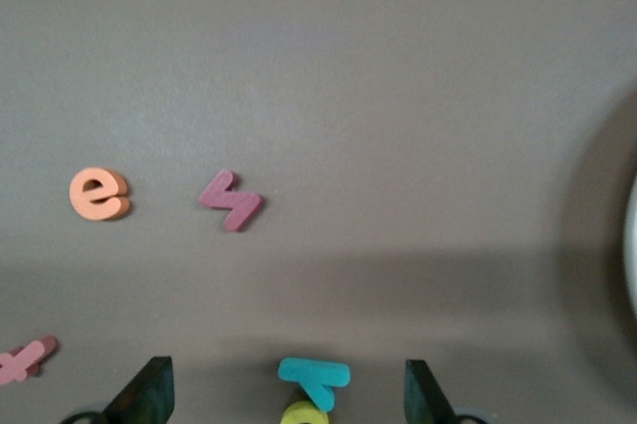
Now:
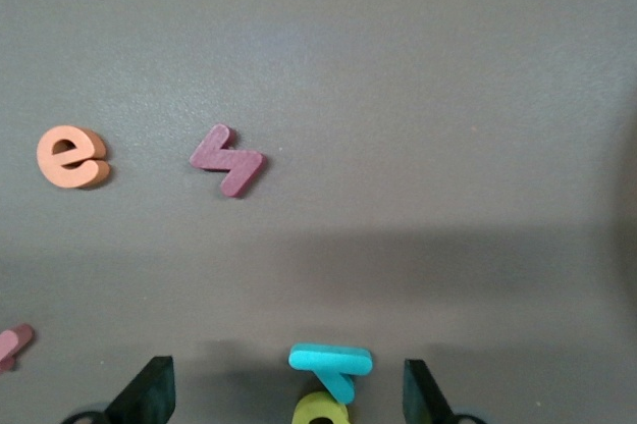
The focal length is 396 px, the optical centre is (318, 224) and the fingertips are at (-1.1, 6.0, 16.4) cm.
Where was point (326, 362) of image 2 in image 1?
[310, 375]
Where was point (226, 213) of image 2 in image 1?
[228, 244]
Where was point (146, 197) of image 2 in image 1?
[159, 228]
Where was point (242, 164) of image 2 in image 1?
[242, 204]
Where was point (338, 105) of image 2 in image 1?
[326, 156]
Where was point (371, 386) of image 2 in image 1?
[349, 397]
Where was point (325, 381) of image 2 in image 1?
[309, 391]
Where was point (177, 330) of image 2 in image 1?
[182, 343]
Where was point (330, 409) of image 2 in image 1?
[313, 416]
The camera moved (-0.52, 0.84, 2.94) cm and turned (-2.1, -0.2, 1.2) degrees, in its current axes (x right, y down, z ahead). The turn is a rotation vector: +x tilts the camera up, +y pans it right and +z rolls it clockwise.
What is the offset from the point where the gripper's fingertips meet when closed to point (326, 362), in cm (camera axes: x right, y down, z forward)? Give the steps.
In image 1: (310, 375)
Lens distortion: small
Without the rotation = (310, 375) rotated by (2.1, 0.2, -1.2) degrees = (314, 359)
Shift in x = 314 - 326 = -12 px
Pixels from centre = 314 - 318 = -4 px
Depth = (focal length * move right - pixels from centre * move ahead) / shift = (396 * (-0.52) - (-4) * 2.94) / (-12) = (-205.92 - (-11.76)) / (-12) = -194.16 / (-12) = 16.2 cm
Right of the camera = (x - centre x) * depth / focal length = (326 - 318) * 16.2 / 396 = 0.3 cm
Down from the camera = (y - centre y) * depth / focal length = (362 - 224) * 16.2 / 396 = 5.6 cm
Offset = (right, down, depth) - fingertips = (0.3, 5.6, 16.2) - (-1.1, 6.0, 16.4) = (1.4, -0.4, -0.2) cm
Between the fingers? yes
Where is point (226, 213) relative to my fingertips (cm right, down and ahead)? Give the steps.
In image 1: (228, 244)
Lens distortion: small
Without the rotation = (228, 244) rotated by (2.1, 0.2, -1.2) degrees = (230, 231)
Shift in y = 231 - 213 = 18 px
Pixels from centre = 231 - 224 = 7 px
Depth = (focal length * move down - pixels from centre * move ahead) / shift = (396 * 0.84 - 7 * 2.94) / 18 = (332.64 - 20.58) / 18 = 312.06 / 18 = 17.3 cm
Right of the camera = (x - centre x) * depth / focal length = (226 - 318) * 17.3 / 396 = -4.0 cm
Down from the camera = (y - centre y) * depth / focal length = (213 - 224) * 17.3 / 396 = -0.5 cm
Offset = (right, down, depth) - fingertips = (-4.0, -0.5, 17.3) - (-1.1, 6.0, 16.4) = (-2.9, -6.5, 0.9) cm
Between the fingers? no
